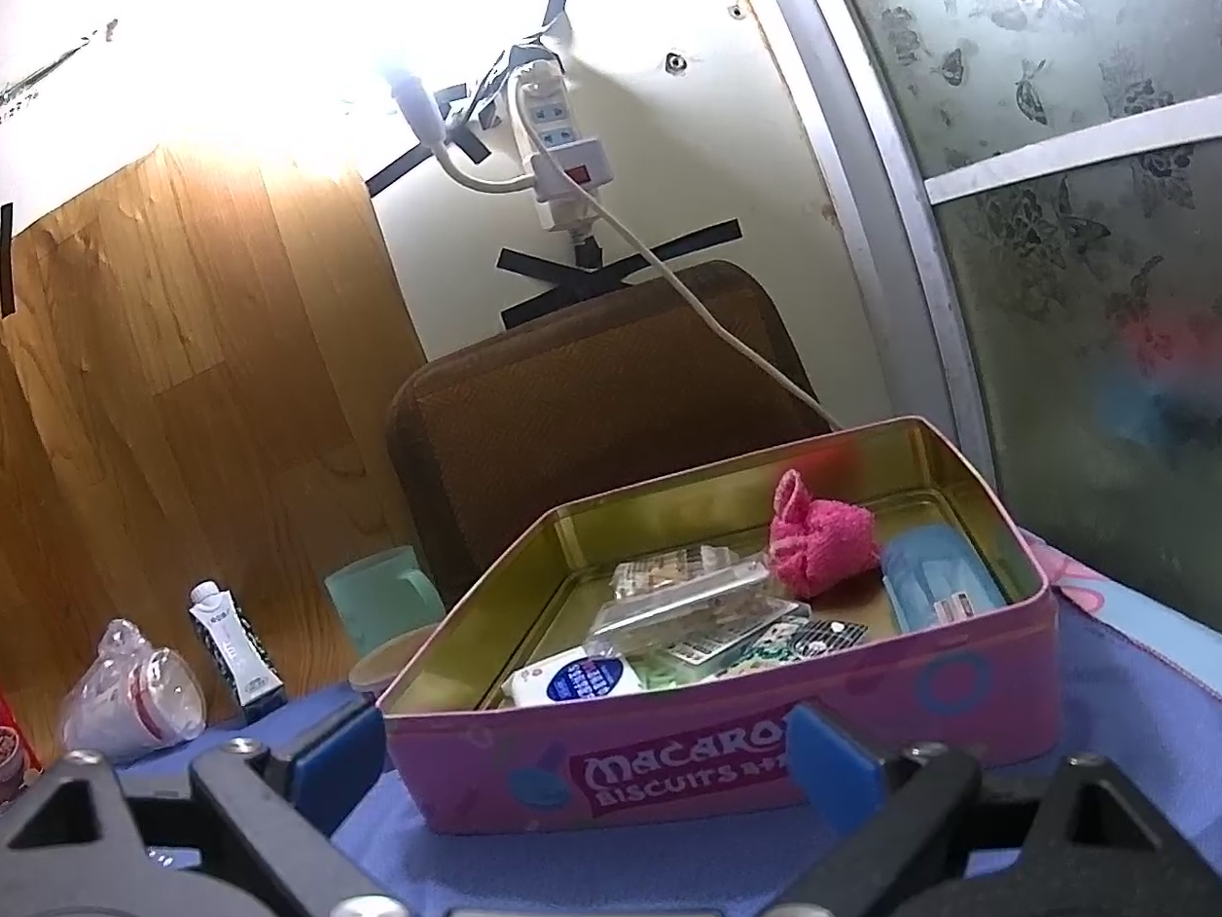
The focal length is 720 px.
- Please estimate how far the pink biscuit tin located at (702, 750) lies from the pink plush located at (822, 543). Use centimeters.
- Measured in 3D, the distance from the pink biscuit tin located at (702, 750) to the pink plush located at (822, 543) is 18.3cm.
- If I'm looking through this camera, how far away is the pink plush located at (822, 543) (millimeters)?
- The estimated depth of the pink plush located at (822, 543) from the camera is 398mm.
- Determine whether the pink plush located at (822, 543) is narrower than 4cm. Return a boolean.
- false
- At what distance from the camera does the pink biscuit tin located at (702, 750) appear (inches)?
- The depth of the pink biscuit tin located at (702, 750) is 10.2in.
